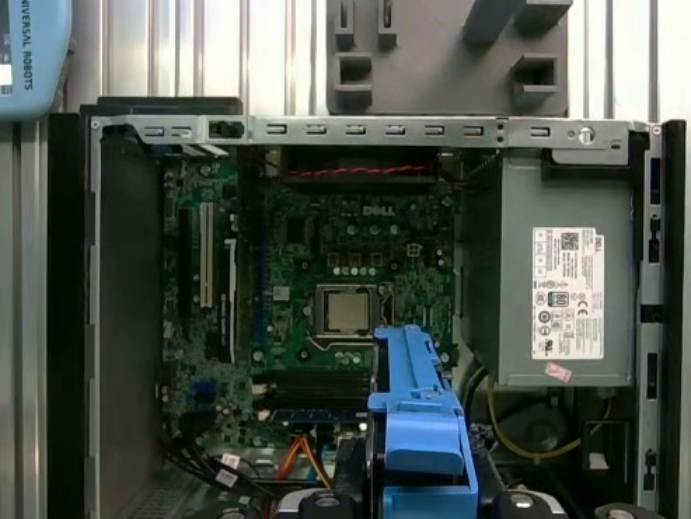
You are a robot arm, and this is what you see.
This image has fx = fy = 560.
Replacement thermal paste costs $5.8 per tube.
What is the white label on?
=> The white label is on the grey metal box at the right of the case.
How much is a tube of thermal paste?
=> A tube of thermal paste costs $5.8.
What's the distance from my viewpoint to the spot at pixel (264, 139), in inches? Leave out the unit.
=> 12.2
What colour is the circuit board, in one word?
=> Green
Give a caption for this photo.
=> A robot's wrist camera looks down into an open desktop computer case.
